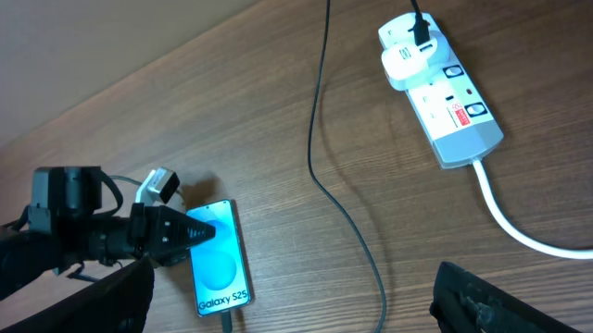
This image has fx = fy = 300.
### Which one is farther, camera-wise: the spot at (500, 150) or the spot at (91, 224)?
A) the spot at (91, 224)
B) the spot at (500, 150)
A) the spot at (91, 224)

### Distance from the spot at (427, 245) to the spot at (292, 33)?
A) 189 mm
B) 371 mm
B) 371 mm

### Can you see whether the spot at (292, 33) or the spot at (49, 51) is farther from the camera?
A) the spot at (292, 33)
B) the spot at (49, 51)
B) the spot at (49, 51)

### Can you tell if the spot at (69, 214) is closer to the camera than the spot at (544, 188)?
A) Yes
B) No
B) No

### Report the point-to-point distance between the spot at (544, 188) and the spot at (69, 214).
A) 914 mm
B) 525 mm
B) 525 mm

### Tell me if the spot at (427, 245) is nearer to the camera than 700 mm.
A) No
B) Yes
B) Yes

